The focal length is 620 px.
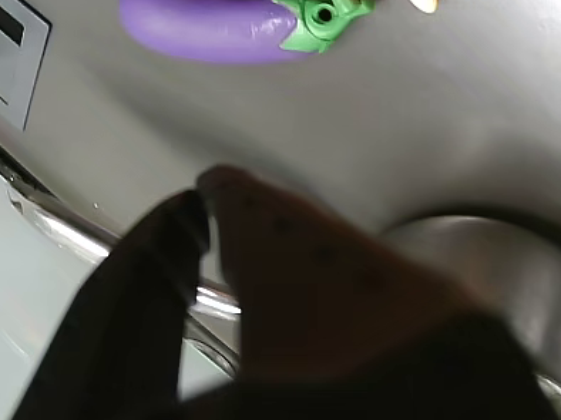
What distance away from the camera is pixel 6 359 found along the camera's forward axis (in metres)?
0.536

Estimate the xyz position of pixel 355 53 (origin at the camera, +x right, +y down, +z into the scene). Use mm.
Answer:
(39, -82, 310)

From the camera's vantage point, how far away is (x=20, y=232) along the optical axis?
596 mm

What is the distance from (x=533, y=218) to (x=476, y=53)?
0.104 m

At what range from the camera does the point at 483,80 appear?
0.929ft

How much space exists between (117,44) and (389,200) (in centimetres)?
20.6

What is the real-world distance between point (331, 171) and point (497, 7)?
0.526 ft

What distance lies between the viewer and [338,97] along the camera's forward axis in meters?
0.337

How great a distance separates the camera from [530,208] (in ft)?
1.044

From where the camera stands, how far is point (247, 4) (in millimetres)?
295

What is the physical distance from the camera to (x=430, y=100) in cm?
30.7

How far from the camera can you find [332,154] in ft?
1.211

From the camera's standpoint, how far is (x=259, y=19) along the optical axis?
29.3 cm

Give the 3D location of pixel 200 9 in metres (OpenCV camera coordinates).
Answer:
(-0.040, -0.105, 0.303)

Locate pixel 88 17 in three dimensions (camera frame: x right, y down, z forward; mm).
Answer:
(-128, -134, 387)
